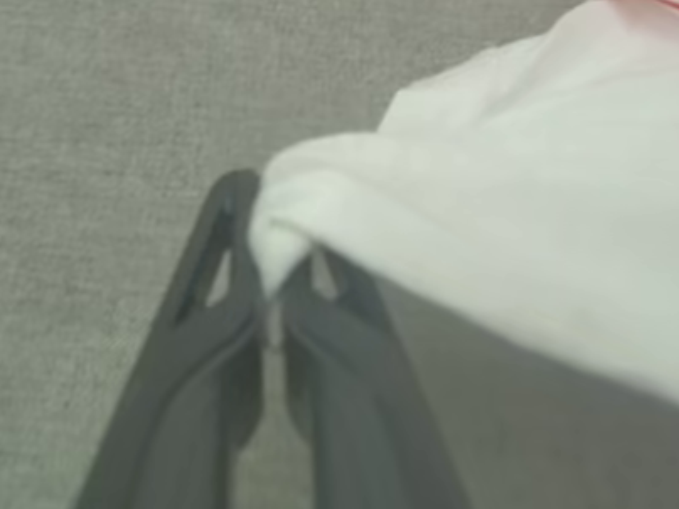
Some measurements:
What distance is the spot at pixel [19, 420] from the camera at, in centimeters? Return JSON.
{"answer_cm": 15.9}
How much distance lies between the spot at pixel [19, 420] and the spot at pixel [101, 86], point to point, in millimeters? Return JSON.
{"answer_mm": 84}
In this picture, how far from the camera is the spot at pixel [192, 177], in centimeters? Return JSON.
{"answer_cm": 19.0}
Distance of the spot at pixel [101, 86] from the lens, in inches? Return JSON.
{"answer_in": 7.9}
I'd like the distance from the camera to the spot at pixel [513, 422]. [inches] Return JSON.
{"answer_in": 6.8}
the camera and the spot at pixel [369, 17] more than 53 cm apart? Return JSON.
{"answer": false}
